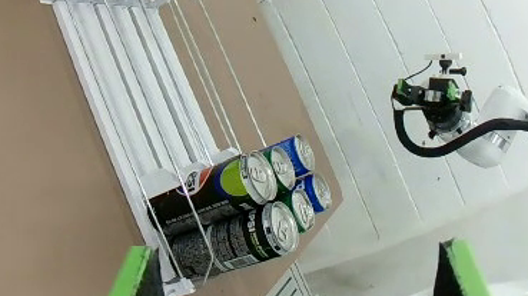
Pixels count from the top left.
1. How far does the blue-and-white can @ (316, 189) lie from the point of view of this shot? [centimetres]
64.2 cm
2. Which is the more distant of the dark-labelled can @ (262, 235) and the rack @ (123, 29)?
The rack
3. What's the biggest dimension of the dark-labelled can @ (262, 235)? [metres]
0.131 m
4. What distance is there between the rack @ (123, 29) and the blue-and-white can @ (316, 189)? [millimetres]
325 mm
